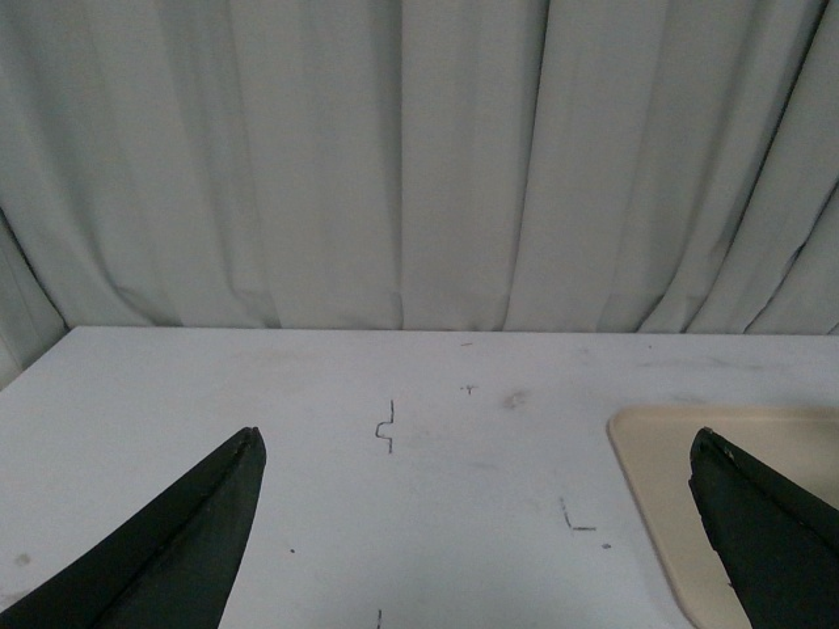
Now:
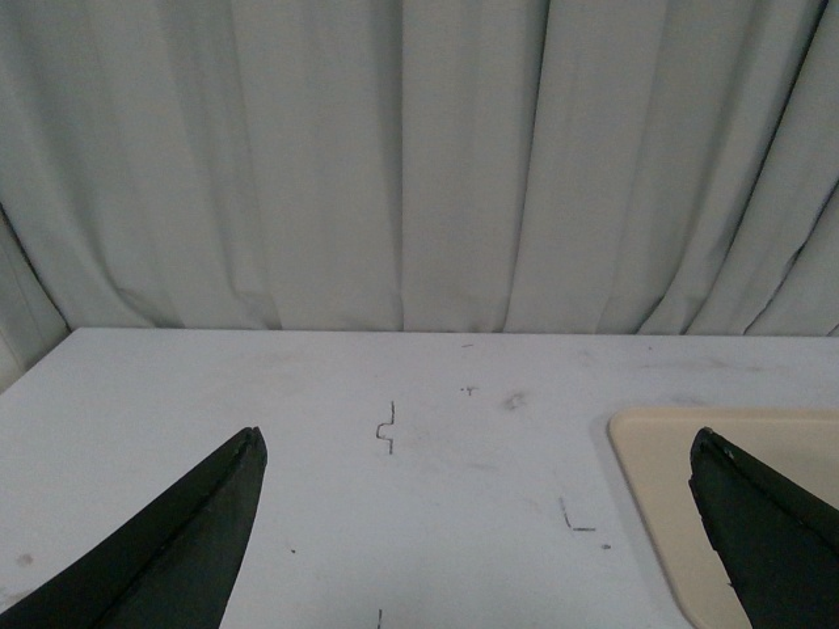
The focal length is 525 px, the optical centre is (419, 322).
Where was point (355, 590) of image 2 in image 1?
[355, 590]
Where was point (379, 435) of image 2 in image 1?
[378, 434]
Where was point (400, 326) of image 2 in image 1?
[399, 325]
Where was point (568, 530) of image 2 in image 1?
[568, 529]
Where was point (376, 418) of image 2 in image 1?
[376, 417]
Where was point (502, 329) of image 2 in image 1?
[502, 328]
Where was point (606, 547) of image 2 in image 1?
[606, 546]
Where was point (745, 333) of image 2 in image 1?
[745, 331]
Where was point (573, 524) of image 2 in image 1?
[573, 524]
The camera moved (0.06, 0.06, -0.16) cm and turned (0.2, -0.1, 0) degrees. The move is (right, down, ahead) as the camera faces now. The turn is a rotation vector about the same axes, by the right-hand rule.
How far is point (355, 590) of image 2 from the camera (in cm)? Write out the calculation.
Match in image 1: (355, 590)
Lens distortion: small
With the camera's turn undone = (355, 590) rotated by (-0.2, 0.1, 0) degrees = (356, 592)
Parallax in y = 592 − 590 = 2 px, too small to triangulate
Estimated depth ≈ 34.7 cm
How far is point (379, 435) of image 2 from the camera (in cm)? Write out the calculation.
Match in image 1: (378, 434)
Lens distortion: small
With the camera's turn undone = (378, 434) rotated by (-0.2, 0.1, 0) degrees = (379, 436)
Parallax in y = 436 − 435 = 1 px, too small to triangulate
Estimated depth ≈ 47.5 cm
